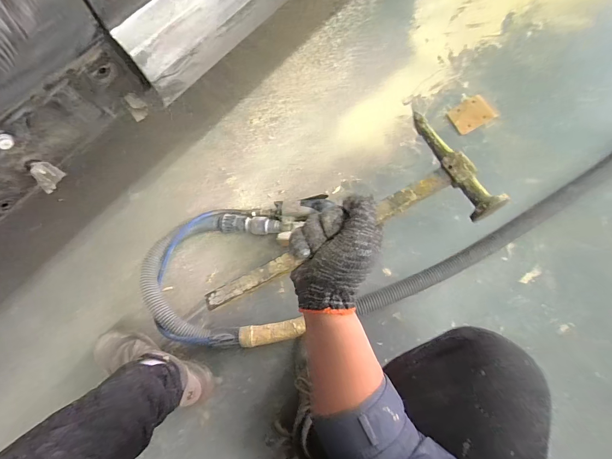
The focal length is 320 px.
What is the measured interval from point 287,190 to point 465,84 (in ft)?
1.749

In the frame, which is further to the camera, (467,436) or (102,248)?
(102,248)

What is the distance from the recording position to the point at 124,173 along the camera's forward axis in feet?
2.828

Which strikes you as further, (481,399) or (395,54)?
(395,54)

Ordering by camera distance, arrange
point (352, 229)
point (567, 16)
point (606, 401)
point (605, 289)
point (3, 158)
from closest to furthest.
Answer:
1. point (352, 229)
2. point (3, 158)
3. point (606, 401)
4. point (605, 289)
5. point (567, 16)

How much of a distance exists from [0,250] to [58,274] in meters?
0.153

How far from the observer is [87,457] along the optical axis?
403mm

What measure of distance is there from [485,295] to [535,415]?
1.388 feet

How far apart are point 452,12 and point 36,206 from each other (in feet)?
3.914

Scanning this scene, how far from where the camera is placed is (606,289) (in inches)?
29.02

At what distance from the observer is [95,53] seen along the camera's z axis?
340 mm

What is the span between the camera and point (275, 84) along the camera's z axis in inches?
32.81

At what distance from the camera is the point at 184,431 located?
69.4 cm

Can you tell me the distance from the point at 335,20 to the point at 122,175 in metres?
0.711

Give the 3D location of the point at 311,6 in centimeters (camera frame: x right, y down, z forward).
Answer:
(1.4, -61.7, 88.8)

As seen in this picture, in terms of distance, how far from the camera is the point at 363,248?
30.4cm

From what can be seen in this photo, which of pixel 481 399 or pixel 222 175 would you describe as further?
pixel 222 175

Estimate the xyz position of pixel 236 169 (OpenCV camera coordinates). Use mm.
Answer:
(-172, -149, 793)

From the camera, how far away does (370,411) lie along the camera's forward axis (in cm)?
31.2

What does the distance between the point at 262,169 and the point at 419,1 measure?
64.6cm

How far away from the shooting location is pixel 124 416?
1.567 ft

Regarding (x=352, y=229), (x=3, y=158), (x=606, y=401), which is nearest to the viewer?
(x=352, y=229)

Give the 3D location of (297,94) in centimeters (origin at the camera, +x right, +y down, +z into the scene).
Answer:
(-2.2, -34.7, 82.8)
